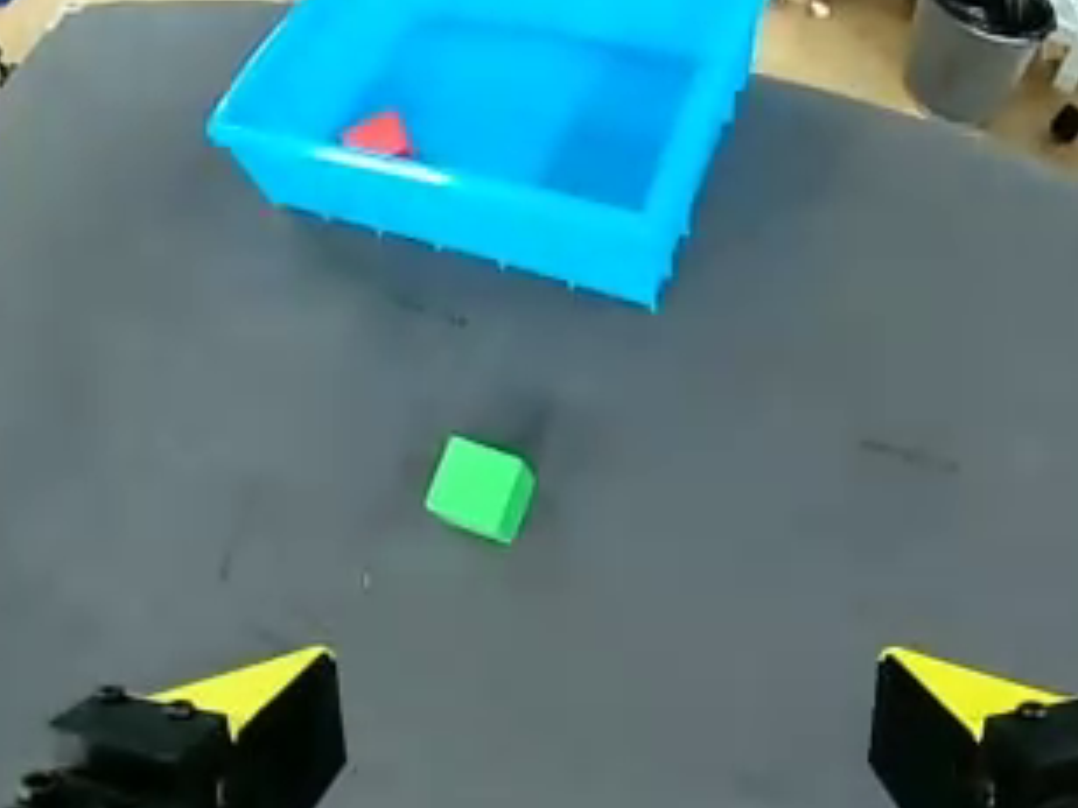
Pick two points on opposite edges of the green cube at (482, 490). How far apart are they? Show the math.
Physical size: about 3.7 cm
Opposite edges: (434, 474), (527, 505)
Apparent size = sqrt((527 - 434)^2 + (505 - 474)^2) = 98 px
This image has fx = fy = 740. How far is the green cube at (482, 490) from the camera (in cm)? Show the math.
Depth = focal length * physical size / apparent size = 740 * 3.7 / 98 = 27.9 cm
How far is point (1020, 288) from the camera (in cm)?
31.2
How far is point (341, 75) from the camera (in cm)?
35.8
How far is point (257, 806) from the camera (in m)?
0.069
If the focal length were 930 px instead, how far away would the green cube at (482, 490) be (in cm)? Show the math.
Depth = focal length * physical size / apparent size = 930 * 3.7 / 98 = 35.1 cm
